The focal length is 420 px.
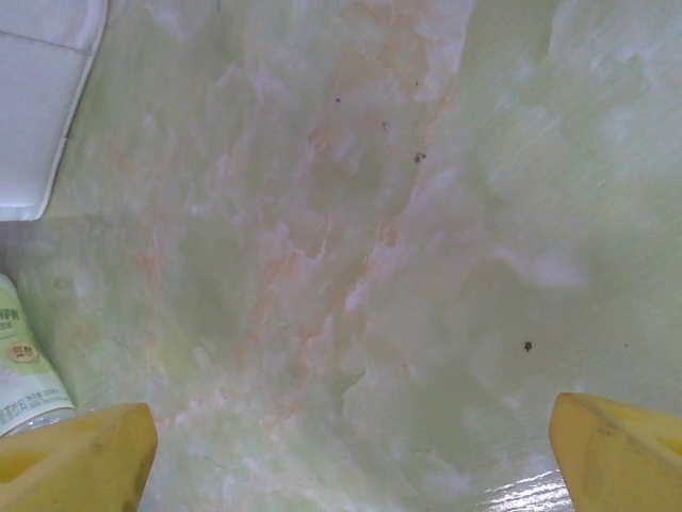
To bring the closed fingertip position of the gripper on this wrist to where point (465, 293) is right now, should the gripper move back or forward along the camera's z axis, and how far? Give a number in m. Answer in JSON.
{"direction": "forward", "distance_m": 0.049}

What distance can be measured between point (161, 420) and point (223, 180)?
0.188 meters

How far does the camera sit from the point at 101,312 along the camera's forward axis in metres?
0.319

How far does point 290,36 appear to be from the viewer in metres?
0.168

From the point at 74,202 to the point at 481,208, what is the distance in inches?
12.28

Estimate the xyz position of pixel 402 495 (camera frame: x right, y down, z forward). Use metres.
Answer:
(0.024, 0.100, 0.173)

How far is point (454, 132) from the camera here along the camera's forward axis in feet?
0.444

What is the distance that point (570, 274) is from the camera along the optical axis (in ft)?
0.400

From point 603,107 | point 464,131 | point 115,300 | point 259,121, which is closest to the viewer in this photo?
point 603,107

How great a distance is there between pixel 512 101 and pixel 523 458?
0.380 ft

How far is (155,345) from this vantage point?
0.278 metres

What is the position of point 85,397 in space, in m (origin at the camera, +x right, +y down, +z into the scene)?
(-0.233, 0.127, 0.370)

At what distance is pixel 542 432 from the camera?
0.134 m

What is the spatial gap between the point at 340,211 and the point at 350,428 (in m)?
0.096

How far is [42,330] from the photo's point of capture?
40.9cm

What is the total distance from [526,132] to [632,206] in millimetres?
35

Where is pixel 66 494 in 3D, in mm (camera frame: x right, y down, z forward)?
(-45, 39, 67)

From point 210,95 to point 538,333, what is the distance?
0.179 m

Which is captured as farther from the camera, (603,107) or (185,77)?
(185,77)

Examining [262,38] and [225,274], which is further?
[225,274]

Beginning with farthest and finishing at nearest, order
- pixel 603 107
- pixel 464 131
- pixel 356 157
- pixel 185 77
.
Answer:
pixel 185 77, pixel 356 157, pixel 464 131, pixel 603 107

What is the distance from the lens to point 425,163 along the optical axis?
14.3cm

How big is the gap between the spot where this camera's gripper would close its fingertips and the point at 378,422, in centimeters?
8.9

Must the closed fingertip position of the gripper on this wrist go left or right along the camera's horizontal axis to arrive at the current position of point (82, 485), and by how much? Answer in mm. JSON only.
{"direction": "left", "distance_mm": 47}

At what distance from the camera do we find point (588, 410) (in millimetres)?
79

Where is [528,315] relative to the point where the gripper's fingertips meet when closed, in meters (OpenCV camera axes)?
(0.057, -0.018, 0.038)

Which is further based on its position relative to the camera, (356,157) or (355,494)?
(355,494)
